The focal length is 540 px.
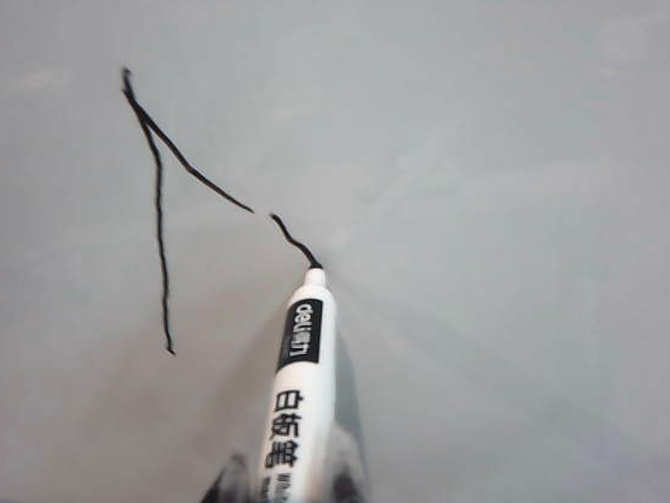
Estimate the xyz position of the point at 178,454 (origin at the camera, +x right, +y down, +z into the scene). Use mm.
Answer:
(-79, 103, 279)

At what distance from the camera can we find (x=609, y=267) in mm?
158

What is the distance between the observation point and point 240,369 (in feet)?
0.751

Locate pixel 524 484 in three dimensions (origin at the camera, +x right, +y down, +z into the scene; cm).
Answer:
(7.5, 9.2, 21.6)

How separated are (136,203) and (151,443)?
0.144m

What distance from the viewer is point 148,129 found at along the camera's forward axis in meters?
0.178

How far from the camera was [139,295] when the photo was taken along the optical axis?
222 millimetres

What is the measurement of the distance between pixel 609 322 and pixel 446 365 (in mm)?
55

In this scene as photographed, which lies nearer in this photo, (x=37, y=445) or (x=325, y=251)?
(x=325, y=251)

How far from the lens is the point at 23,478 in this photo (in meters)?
0.347

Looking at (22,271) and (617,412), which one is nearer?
(617,412)

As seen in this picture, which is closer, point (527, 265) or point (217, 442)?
point (527, 265)

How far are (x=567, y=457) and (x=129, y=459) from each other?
0.221m

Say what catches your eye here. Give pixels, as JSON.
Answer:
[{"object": "pen", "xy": [293, 391]}]

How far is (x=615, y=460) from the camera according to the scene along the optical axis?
0.641ft

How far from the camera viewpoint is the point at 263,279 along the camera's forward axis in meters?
0.198

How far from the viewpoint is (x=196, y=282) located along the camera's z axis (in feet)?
0.687

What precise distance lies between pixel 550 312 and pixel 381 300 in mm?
54
